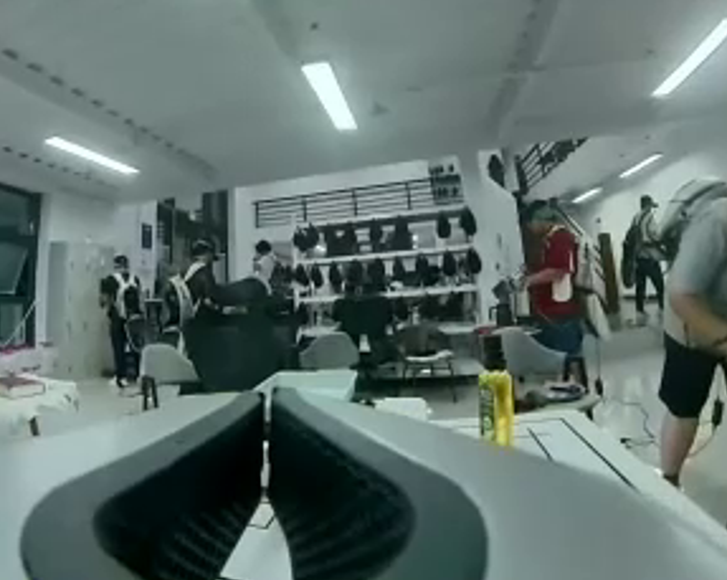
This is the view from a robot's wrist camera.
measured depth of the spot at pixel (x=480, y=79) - 3.19 m.
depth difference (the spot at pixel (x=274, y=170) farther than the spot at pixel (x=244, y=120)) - 0.76 m.
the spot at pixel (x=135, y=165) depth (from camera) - 3.70 m.
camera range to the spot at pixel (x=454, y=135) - 4.32 m.
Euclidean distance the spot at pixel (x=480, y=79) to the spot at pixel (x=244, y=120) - 2.38 m.
